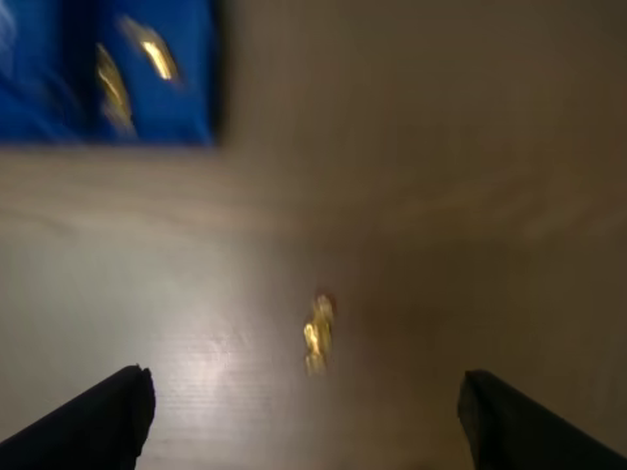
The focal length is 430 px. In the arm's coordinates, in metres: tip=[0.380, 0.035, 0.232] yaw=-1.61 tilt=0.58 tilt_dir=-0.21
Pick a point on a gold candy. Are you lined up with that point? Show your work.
Gold candy: at (318, 328)
Spot straight below the gripper: (278, 299)
Gap right in the image ≈ 0.033 m
Gap up in the image ≈ -0.023 m
Image right, in the arm's axes = (cos(yaw), sin(yaw)) = (cos(-1.61), sin(-1.61)) = (-0.039, -0.999)
Image up, in the arm's axes = (-sin(yaw), cos(yaw)) = (0.999, -0.039)
Move = gap right × image right + gap up × image up = 0.033 × (-0.039, -0.999) + (-0.023) × (0.999, -0.039) = (-0.024, -0.032) m
Target = tip + move = (0.380, 0.035) + (-0.024, -0.032) = (0.356, 0.003) m
Length of the move = √((-0.024)² + (-0.032)²) = 0.040 m
Lined up (within 0.02 m)? 0.040 ≥ 0.02, so no
